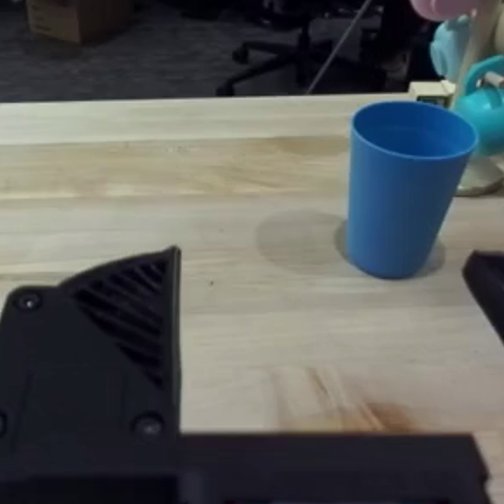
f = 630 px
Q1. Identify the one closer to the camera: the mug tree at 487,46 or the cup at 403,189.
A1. cup

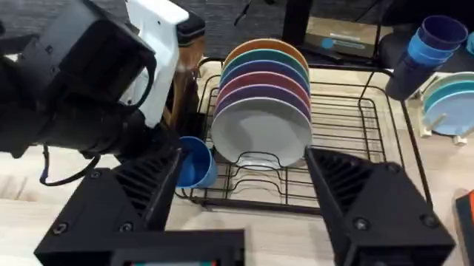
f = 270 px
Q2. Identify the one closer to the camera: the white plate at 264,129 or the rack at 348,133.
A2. white plate

